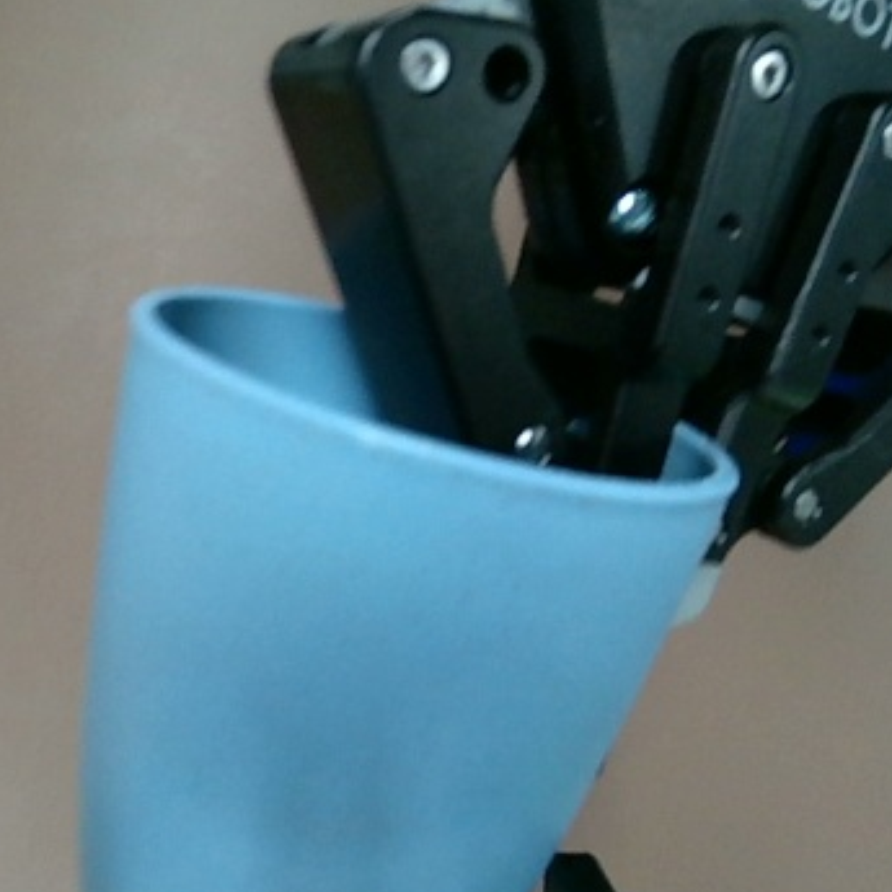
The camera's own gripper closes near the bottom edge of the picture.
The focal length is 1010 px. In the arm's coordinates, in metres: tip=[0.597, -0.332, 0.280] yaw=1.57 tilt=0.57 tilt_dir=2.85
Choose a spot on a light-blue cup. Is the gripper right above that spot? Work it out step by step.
Light-blue cup: at (376, 637)
Going straight down, the gripper lands at: (250, 865)
Error right in the image ≈ 0.008 m
Error up in the image ≈ 0.020 m
Image right, in the arm's axes = (cos(yaw), sin(yaw)) = (cos(1.57), sin(1.57)) = (0.001, 1.000)
Image up, in the arm's axes = (-sin(yaw), cos(yaw)) = (-1.000, 0.001)
Move = error right · image right + error up · image up = 0.008 · (0.001, 1.000) + 0.020 · (-1.000, 0.001) = (-0.020, 0.008) m
Target = tip + move = (0.597, -0.332) + (-0.020, 0.008) = (0.577, -0.324) m
Distance to move = √((-0.020)² + 0.008²) = 0.022 m
Lined up (within 0.02 m)? 0.022 ≥ 0.02, so no
